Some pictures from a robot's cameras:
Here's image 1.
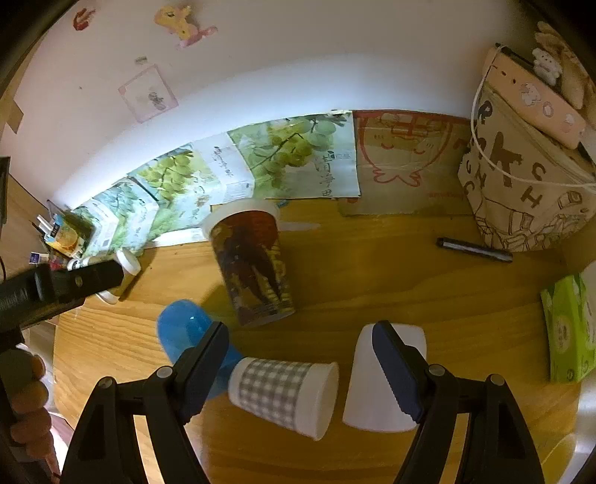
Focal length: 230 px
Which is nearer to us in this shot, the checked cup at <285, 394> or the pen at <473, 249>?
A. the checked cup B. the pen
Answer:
A
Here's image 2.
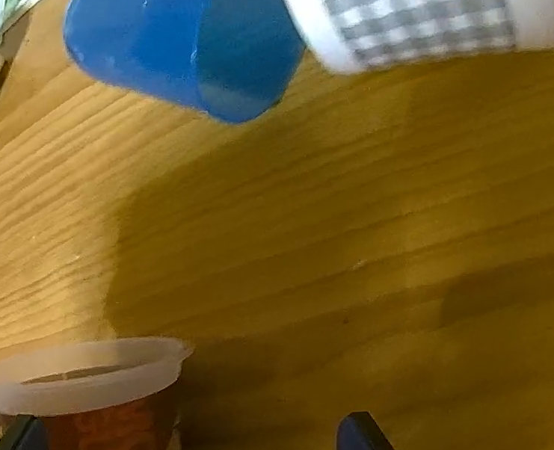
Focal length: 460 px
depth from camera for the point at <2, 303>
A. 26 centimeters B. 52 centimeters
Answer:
A
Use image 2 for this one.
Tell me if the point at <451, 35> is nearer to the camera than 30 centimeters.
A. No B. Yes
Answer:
B
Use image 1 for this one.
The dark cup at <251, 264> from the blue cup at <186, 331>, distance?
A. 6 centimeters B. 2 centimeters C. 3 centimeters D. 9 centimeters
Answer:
D
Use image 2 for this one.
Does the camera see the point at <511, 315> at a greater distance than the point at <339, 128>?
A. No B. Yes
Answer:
A
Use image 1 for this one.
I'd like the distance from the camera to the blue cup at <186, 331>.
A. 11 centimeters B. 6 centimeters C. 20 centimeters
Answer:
C
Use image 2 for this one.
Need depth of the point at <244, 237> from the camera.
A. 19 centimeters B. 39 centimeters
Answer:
A
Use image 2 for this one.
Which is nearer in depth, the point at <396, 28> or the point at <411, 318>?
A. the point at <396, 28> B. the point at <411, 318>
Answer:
A
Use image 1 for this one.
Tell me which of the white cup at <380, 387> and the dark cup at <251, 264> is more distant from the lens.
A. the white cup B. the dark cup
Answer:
B
